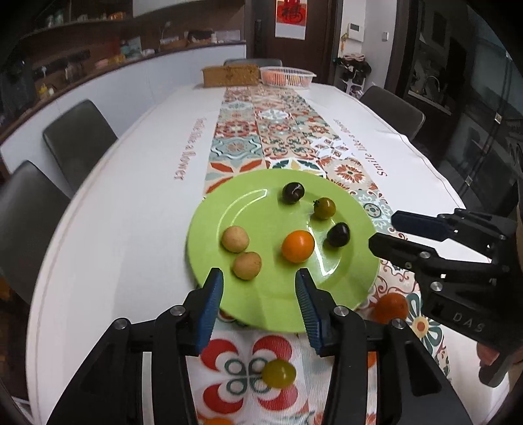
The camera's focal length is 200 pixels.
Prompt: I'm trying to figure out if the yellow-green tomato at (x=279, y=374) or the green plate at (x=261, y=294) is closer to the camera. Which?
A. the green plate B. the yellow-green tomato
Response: B. the yellow-green tomato

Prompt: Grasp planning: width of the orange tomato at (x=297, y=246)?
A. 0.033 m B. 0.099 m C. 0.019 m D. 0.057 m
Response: A. 0.033 m

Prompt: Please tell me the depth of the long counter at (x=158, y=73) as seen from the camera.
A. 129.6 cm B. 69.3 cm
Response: A. 129.6 cm

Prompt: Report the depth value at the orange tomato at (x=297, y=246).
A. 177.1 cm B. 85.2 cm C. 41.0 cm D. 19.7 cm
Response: D. 19.7 cm

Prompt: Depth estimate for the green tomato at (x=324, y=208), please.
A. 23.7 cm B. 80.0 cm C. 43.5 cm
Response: A. 23.7 cm

